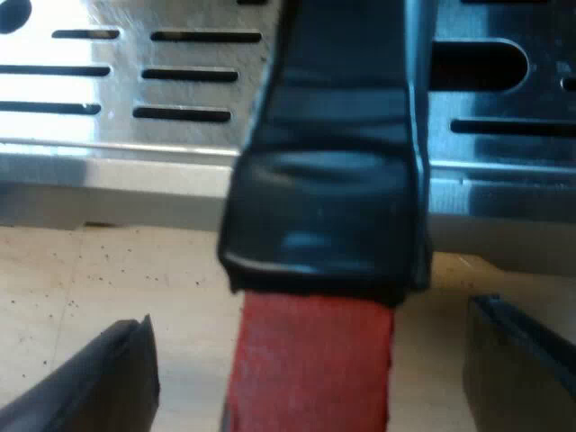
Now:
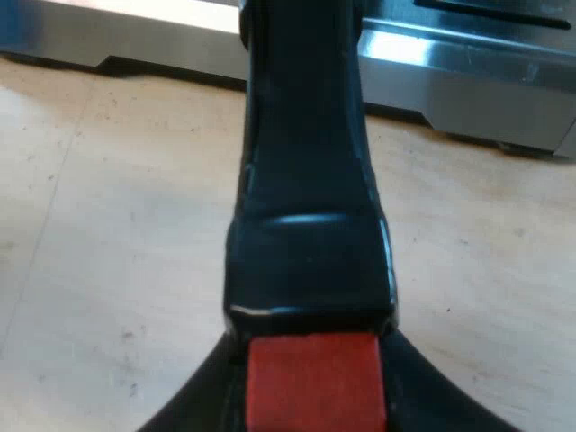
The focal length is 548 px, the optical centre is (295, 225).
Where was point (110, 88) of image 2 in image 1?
[100, 240]
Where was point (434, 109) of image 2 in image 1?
[493, 252]
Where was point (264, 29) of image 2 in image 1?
moved
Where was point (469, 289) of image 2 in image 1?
out of view
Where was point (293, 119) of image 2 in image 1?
moved
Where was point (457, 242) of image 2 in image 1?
hidden
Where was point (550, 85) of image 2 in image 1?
out of view
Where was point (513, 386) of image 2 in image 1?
out of view
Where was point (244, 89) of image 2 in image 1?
hidden
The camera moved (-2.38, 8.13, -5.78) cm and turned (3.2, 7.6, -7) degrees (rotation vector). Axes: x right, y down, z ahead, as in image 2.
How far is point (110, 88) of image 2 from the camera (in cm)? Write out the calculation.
Match in image 1: (100, 240)
Lens distortion: small
With the camera's turn undone = (100, 240) rotated by (-3.2, -7.6, 7) degrees = (11, 242)
Disparity in y = 242 - 88 = 154 px
Pixels from centre = 242 - 225 = 17 px
Depth = (focal length × move down - pixels from centre × move ahead) / disparity = (548 × 8.13 - 17 × (-5.78)) / 154 = (4455.24 - (-98.26)) / 154 = 4553.5 / 154 = 29.6 cm
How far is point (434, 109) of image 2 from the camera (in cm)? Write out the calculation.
Match in image 1: (493, 252)
Lens distortion: small
With the camera's turn undone = (493, 252) rotated by (-3.2, -7.6, 7) degrees = (409, 300)
Disparity in y = 300 - 109 = 191 px
Pixels from centre = 300 - 225 = 75 px
Depth = (focal length × move down - pixels from centre × move ahead) / disparity = (548 × 8.13 - 75 × (-5.78)) / 191 = (4455.24 - (-433.5)) / 191 = 4888.74 / 191 = 25.6 cm
